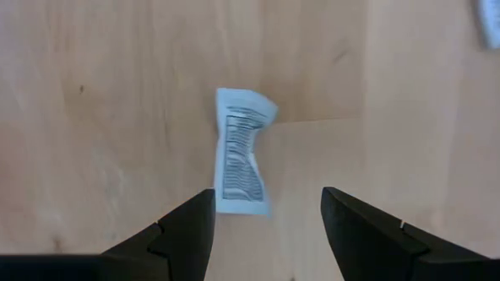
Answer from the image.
How big is the sideways gap from the hand to the sachet, and which way? Use cm. Tell me briefly.
Answer:
Something like 1.0 centimetres to the left.
As viewed from the wrist camera, by how much is the sachet above or below the gripper's line? Use cm. Tell me briefly.
Answer:
0.7 centimetres up in the wrist view.
find the forward offset of the sachet from the fingertips along the gripper's axis
Use cm. Tell me briefly.
Answer:
Looks like 3.1 centimetres.
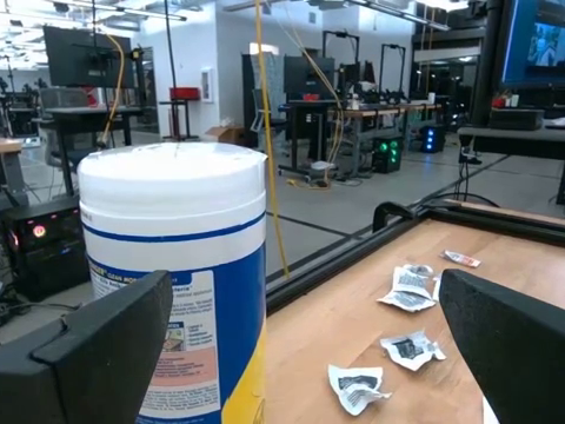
How big is the sideways gap from the hand to the white bottle at <178, 259>, and which way? Use cm. Tell me briefly.
Answer:
Something like 5.4 centimetres to the left.
find the forward offset of the white bottle at <178, 259> from the fingertips along the gripper's axis
Use cm. Tell me briefly.
Answer:
Looks like 6.9 centimetres.
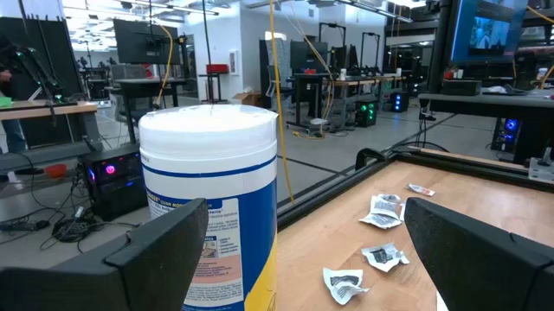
How big is the sideways gap from the hand to the white bottle at <212, 187>, and which way? Use cm. Tell me briefly.
Answer:
Something like 5.4 centimetres to the left.
find the forward offset of the white bottle at <212, 187> from the fingertips along the gripper's axis
Use cm. Tell me briefly.
Answer:
Looks like 6.9 centimetres.
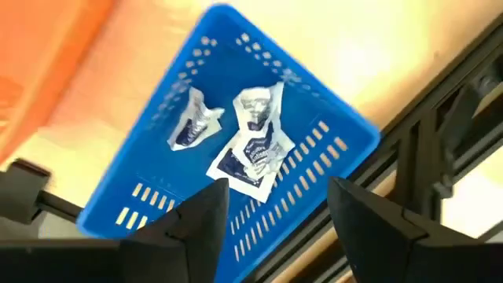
How big is the sideways gap from the hand to the blue perforated plastic tray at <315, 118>, and which way? Use cm. Tell me briefly.
Answer:
Something like 3.6 centimetres to the right.
find the forward offset of the blue perforated plastic tray from the fingertips along the gripper's axis
Use cm. Tell me briefly.
Answer:
Looks like 9.0 centimetres.
